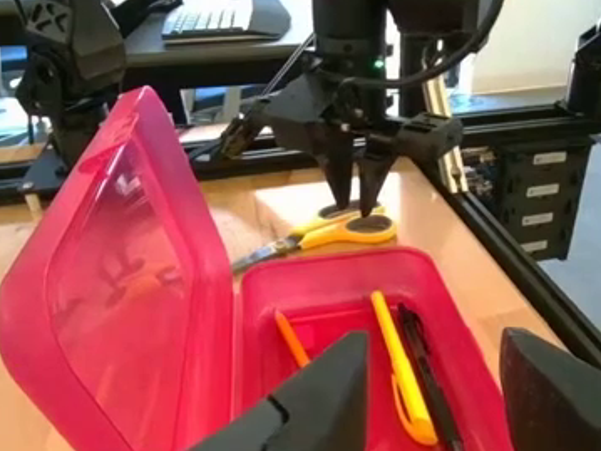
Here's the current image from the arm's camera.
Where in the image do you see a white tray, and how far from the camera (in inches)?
No white tray in view
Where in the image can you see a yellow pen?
(405, 378)
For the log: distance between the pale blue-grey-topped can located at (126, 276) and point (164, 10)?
No pale blue-grey-topped can visible
